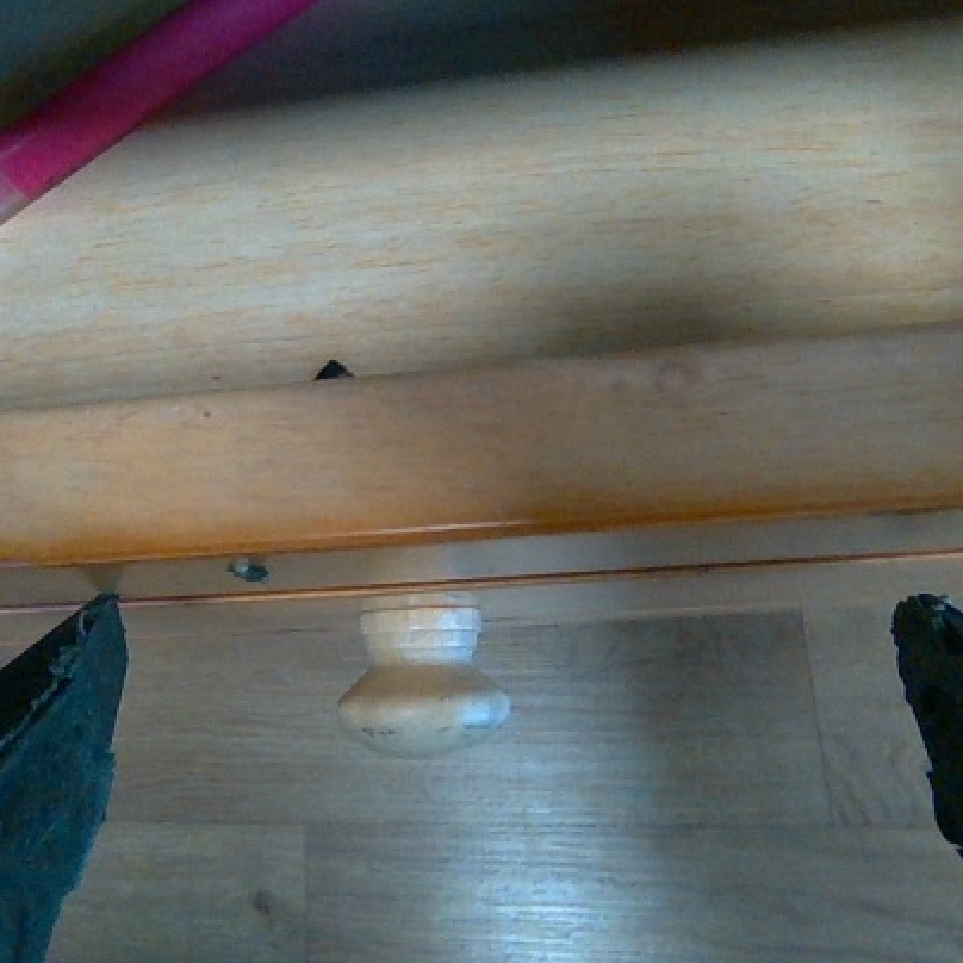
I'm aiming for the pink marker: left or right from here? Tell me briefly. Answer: It's left for the pink marker.
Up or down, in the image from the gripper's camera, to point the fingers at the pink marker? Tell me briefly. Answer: Up from the camera's view.
